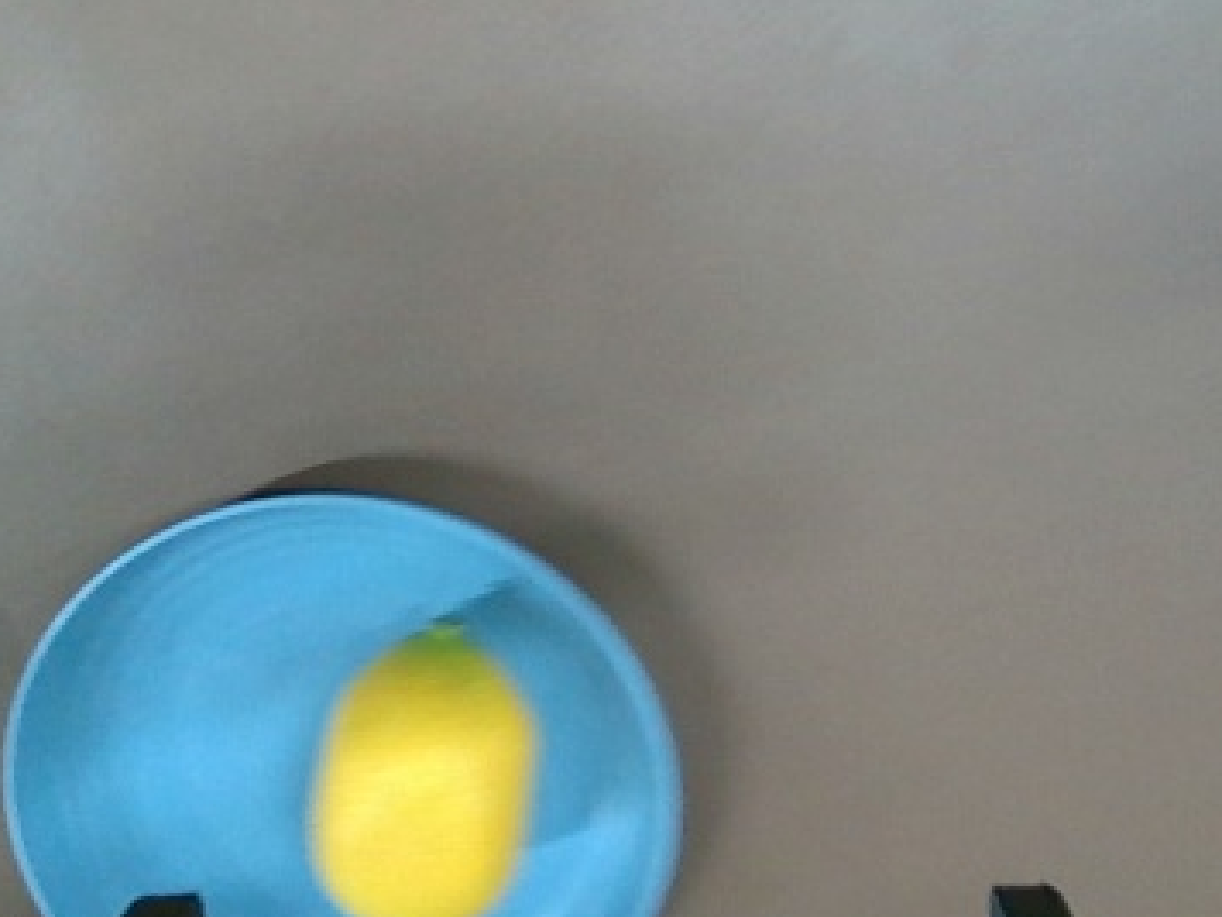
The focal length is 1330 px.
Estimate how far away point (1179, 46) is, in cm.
36.9
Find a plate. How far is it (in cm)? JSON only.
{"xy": [183, 685], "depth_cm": 40.4}
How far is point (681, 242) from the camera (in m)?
0.383
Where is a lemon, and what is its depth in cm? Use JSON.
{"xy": [427, 764], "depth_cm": 36.0}
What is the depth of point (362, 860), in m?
0.361
